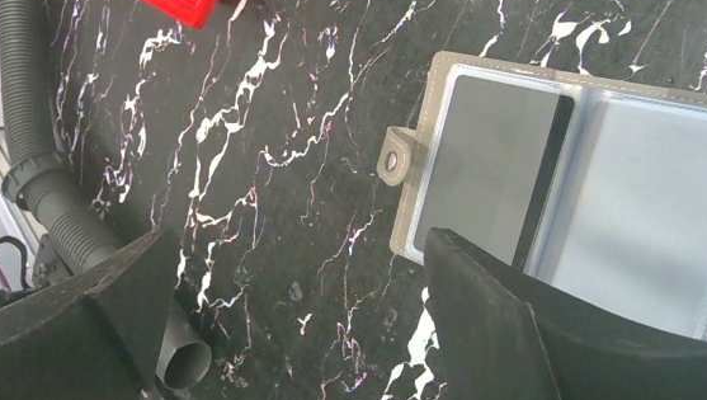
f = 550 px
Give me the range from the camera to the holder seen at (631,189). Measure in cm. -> 21.2 centimetres
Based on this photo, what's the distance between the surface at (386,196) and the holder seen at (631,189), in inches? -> 4.8 inches
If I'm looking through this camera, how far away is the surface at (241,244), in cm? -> 37.6 centimetres
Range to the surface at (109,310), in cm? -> 9.5 centimetres
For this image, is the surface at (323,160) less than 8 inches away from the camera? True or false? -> false
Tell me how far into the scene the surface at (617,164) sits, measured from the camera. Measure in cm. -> 21.5 centimetres
